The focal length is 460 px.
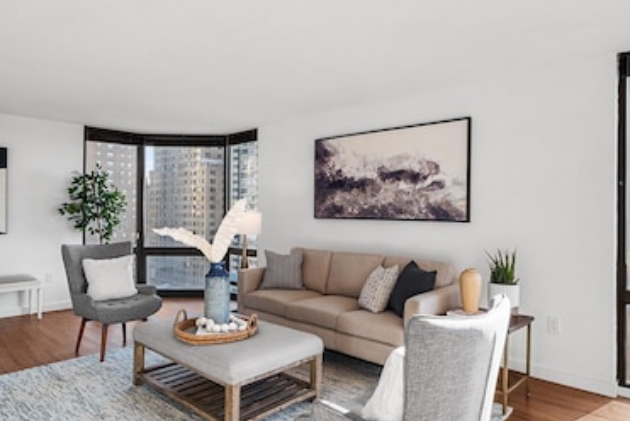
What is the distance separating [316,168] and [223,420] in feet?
10.4

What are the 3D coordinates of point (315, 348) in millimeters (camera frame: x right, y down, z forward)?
(-1, 932, 3093)

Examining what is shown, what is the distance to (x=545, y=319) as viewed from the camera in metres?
3.63

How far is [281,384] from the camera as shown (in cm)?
327

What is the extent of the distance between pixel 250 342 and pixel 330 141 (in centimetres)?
281

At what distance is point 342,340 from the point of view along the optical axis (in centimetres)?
370

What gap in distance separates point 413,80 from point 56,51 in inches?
111

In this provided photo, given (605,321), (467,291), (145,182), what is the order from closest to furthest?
(467,291), (605,321), (145,182)

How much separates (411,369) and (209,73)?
309 cm

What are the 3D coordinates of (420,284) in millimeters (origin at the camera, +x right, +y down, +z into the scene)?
(834, 587, 3664)

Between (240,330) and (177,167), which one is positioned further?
(177,167)

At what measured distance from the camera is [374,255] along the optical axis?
448 cm

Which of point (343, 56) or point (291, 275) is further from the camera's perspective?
point (291, 275)

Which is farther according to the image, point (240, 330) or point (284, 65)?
point (284, 65)

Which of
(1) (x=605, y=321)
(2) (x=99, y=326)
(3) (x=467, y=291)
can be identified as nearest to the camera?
(3) (x=467, y=291)

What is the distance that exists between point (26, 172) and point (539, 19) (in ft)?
18.9

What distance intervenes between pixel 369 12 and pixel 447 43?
2.50 ft

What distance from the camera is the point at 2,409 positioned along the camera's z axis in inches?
116

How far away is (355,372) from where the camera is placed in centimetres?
374

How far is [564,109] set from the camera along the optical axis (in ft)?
11.7

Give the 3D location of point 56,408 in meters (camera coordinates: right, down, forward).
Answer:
(-1.69, 1.30, 2.99)

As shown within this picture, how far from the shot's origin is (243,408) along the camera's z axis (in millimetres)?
2889

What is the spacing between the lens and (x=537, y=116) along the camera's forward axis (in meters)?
3.69
